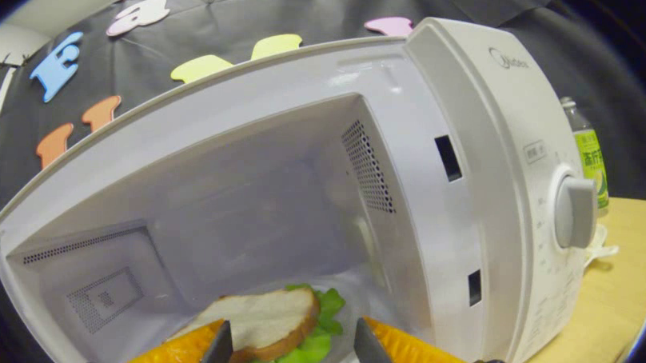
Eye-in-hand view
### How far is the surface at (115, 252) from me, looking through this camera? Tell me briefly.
The surface at (115, 252) sits about 9.2 inches away.

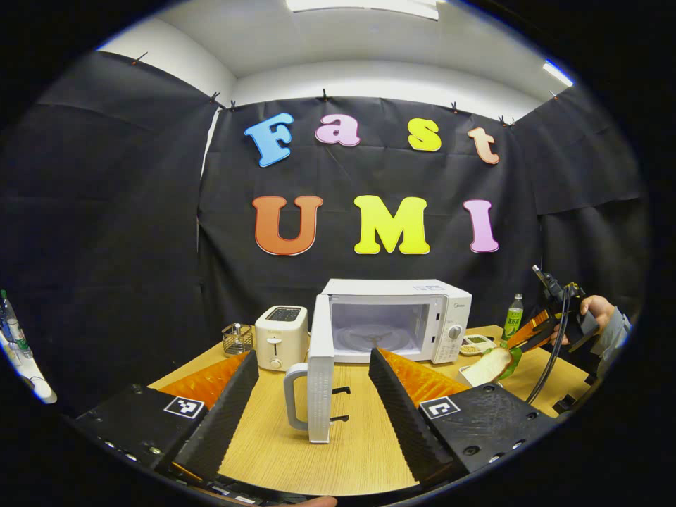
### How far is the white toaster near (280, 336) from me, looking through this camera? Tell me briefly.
The white toaster near (280, 336) sits about 19.0 inches away.

